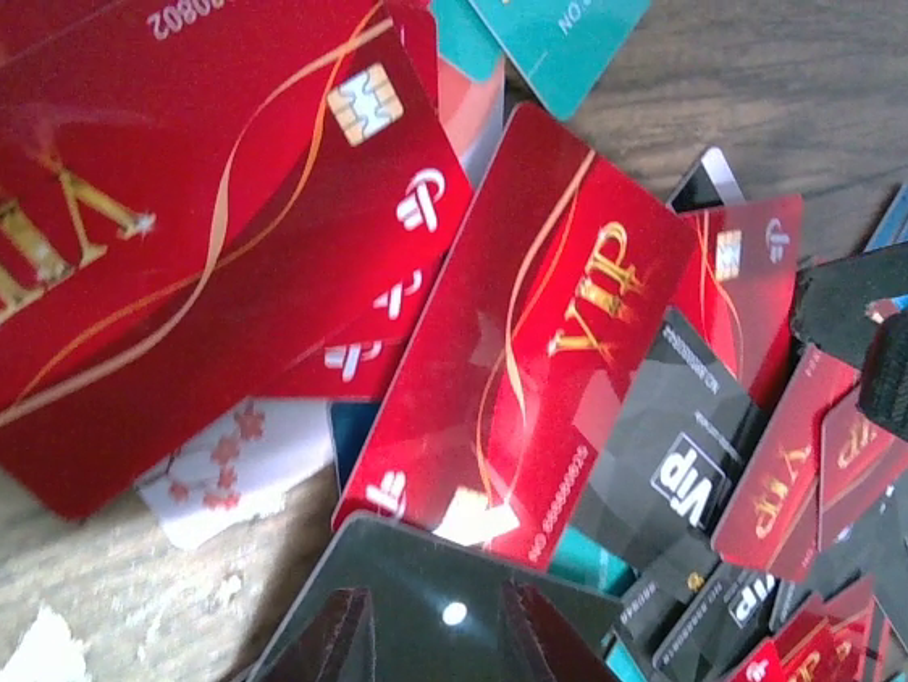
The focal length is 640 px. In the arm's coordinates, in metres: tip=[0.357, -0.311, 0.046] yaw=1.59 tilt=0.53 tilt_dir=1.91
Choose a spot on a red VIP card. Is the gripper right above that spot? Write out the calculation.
Red VIP card: pixel (532, 340)
Spot straight below the gripper: (367, 548)
Gap right in the image: about 0.037 m
Gap up in the image: about 0.035 m
Image right, in the arm's axes = (cos(yaw), sin(yaw)) = (cos(1.59), sin(1.59)) = (-0.019, 1.000)
Image up, in the arm's axes = (-sin(yaw), cos(yaw)) = (-1.000, -0.019)
Move = gap right * image right + gap up * image up = 0.037 * (-0.019, 1.000) + 0.035 * (-1.000, -0.019) = (-0.036, 0.036) m
New position = tip + move = (0.357, -0.311) + (-0.036, 0.036) = (0.321, -0.275) m
Distance to move = sqrt((-0.036)^2 + 0.036^2) = 0.051 m
Lined up (within 0.02 m)? 0.051 >= 0.02, so no
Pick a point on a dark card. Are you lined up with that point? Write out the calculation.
Dark card: pixel (396, 566)
Spot straight below the gripper: (367, 548)
Gap right in the image: about 0.006 m
Gap up in the image: about -0.006 m
Image right, in the arm's axes = (cos(yaw), sin(yaw)) = (cos(1.59), sin(1.59)) = (-0.019, 1.000)
Image up, in the arm's axes = (-sin(yaw), cos(yaw)) = (-1.000, -0.019)
Move = gap right * image right + gap up * image up = 0.006 * (-0.019, 1.000) + (-0.006) * (-1.000, -0.019) = (0.006, 0.006) m
New position = tip + move = (0.357, -0.311) + (0.006, 0.006) = (0.363, -0.305) m
Distance to move = sqrt(0.006^2 + 0.006^2) = 0.008 m
Lined up (within 0.02 m)? 0.008 < 0.02, so yes
